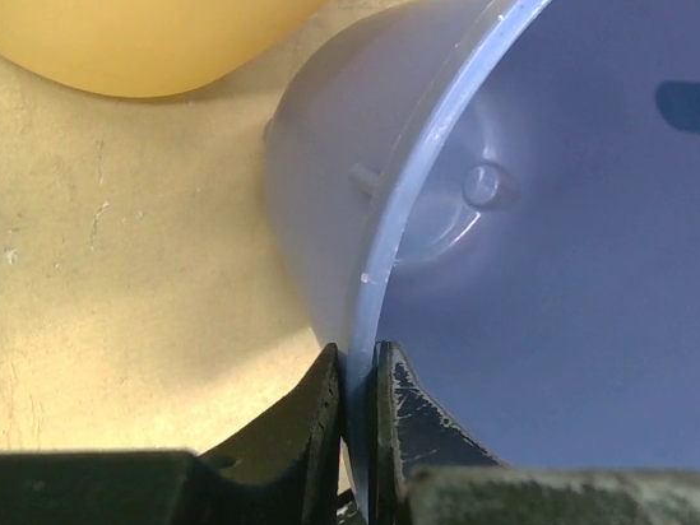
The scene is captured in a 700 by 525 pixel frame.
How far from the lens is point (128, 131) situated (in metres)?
0.344

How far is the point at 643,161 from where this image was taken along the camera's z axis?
0.253 m

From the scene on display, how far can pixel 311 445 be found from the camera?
0.265 feet

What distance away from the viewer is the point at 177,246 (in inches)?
14.01

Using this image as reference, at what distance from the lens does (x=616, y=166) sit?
0.261m

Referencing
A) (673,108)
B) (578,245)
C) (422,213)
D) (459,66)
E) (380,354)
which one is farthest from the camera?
(422,213)

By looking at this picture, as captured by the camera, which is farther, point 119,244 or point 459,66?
point 119,244

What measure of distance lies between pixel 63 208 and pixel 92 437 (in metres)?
0.132

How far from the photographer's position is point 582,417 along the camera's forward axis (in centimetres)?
24.0

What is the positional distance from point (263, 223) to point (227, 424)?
13.7cm

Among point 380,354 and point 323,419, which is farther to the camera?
point 380,354

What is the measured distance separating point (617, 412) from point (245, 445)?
0.213 meters

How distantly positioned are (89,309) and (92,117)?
112mm

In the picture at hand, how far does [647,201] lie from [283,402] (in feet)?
0.749

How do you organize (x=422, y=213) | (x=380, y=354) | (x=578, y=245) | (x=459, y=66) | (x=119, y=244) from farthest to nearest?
(x=119, y=244)
(x=422, y=213)
(x=578, y=245)
(x=380, y=354)
(x=459, y=66)

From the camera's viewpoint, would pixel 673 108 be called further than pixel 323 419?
Yes

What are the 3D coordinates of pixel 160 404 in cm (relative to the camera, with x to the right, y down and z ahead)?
(-11.6, 8.7, 34.6)

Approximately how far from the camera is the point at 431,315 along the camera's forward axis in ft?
0.926

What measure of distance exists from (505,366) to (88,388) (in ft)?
0.771

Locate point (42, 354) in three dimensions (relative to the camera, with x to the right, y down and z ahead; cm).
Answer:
(-16.8, 5.1, 31.5)

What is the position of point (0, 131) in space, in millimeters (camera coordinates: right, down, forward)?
(-188, -71, 310)

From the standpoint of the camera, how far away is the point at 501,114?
0.283 m

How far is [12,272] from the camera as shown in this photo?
310mm
